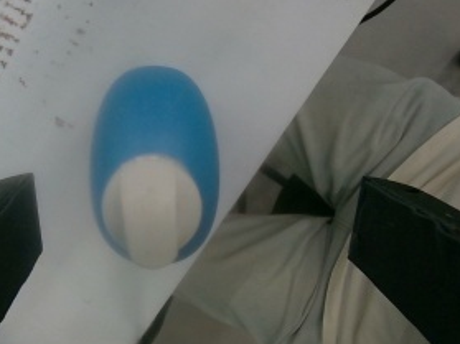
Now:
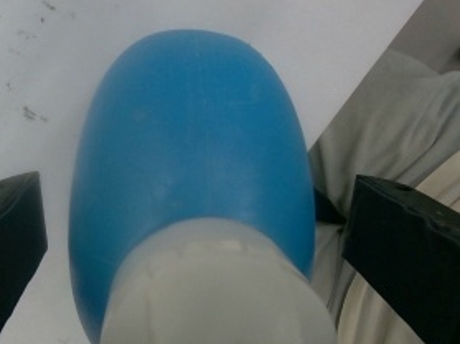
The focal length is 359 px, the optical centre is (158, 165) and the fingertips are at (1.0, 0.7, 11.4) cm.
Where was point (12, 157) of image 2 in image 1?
[47, 155]
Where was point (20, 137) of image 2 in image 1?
[53, 140]
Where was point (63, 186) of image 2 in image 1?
[86, 176]
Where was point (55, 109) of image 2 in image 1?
[78, 118]
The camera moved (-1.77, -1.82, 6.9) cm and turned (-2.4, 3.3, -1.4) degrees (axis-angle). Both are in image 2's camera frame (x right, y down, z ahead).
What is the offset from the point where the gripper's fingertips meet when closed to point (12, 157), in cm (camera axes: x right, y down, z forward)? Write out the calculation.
Same point in image 1: (47, 155)
Lens distortion: small
With the camera's turn undone = (47, 155) rotated by (2.4, -3.3, 1.4) degrees = (24, 137)
Parallax in y = 137 - 157 = -20 px
Pixels from centre = 137 - 165 = -28 px
Depth = (focal length * move down - pixels from centre * move ahead) / parallax = (359 * (-1.82) - (-28) * 6.9) / (-20) = (-653.38 - (-193.2)) / (-20) = -460.18 / (-20) = 23.0 cm
Right of the camera = (x - centre x) * depth / focal length = (12 - 158) * 23.0 / 359 = -9.4 cm
Down from the camera = (y - centre y) * depth / focal length = (157 - 165) * 23.0 / 359 = -0.5 cm
From the fingertips = (right, down, depth) - fingertips = (-9.4, -0.5, 23.0) - (1.0, 0.7, 11.4) = (-10.4, -1.2, 11.6) cm
Between the fingers? no
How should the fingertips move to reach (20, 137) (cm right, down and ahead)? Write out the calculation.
Same point in image 1: (53, 140)
Lens distortion: small
With the camera's turn undone = (53, 140) rotated by (2.4, -3.3, 1.4) degrees = (31, 121)
Parallax in y = 121 - 137 = -16 px
Pixels from centre = 121 - 165 = -44 px
Depth = (focal length * move down - pixels from centre * move ahead) / parallax = (359 * (-1.82) - (-44) * 6.9) / (-16) = (-653.38 - (-303.6)) / (-16) = -349.78 / (-16) = 21.9 cm
Right of the camera = (x - centre x) * depth / focal length = (20 - 158) * 21.9 / 359 = -8.4 cm
Down from the camera = (y - centre y) * depth / focal length = (137 - 165) * 21.9 / 359 = -1.7 cm
From the fingertips = (right, down, depth) - fingertips = (-8.4, -1.7, 21.9) - (1.0, 0.7, 11.4) = (-9.4, -2.4, 10.5) cm
Between the fingers? no
